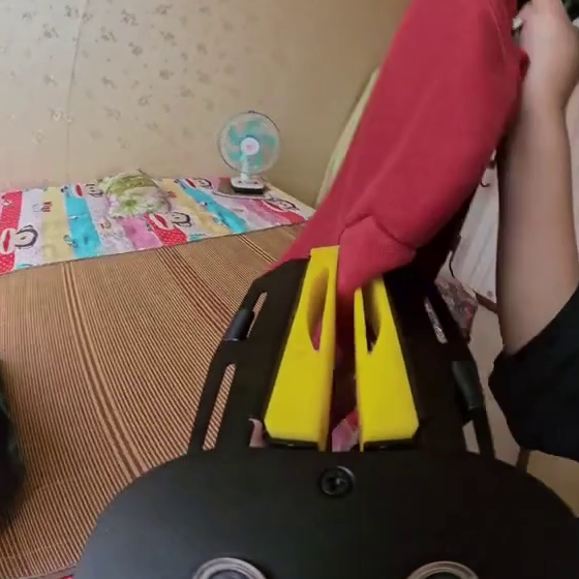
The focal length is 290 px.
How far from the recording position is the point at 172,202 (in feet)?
4.883

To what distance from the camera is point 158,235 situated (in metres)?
1.180

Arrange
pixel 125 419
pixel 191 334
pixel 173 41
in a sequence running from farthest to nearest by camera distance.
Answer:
pixel 173 41 → pixel 191 334 → pixel 125 419

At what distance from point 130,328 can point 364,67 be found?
9.181 feet

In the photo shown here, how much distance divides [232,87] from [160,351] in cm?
174.7

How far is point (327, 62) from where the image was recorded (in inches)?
75.65

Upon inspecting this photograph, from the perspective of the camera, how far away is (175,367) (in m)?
0.674

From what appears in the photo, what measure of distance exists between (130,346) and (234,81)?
1766mm

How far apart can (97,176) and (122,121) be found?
0.340 metres

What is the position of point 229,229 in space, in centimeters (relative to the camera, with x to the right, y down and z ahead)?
(-29.2, -27.8, 136.3)

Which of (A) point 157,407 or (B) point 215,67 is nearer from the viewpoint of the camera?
(A) point 157,407

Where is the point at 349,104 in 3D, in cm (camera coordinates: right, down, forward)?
(51.0, -171.9, 234.0)

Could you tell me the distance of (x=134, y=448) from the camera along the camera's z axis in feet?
1.595

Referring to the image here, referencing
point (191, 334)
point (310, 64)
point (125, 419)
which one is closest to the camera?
point (125, 419)

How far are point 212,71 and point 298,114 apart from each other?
815 millimetres

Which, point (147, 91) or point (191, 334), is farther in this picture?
point (147, 91)

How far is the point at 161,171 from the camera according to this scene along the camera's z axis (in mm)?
1700

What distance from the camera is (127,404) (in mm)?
559

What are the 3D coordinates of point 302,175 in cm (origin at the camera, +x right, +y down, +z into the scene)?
(9.3, -101.6, 249.3)

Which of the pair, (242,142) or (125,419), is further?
(242,142)

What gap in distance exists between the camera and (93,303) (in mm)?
769

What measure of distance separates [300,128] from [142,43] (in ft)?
4.577

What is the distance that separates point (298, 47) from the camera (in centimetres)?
170.7
